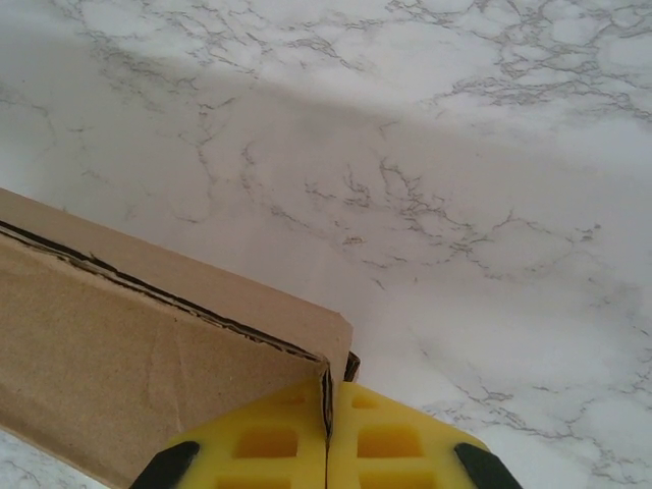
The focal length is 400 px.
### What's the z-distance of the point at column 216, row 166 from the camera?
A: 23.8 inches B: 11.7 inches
B

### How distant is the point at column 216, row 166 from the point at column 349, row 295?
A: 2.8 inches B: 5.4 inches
B

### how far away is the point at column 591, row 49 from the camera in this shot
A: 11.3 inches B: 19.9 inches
A

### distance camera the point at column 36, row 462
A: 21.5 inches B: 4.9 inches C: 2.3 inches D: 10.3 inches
D

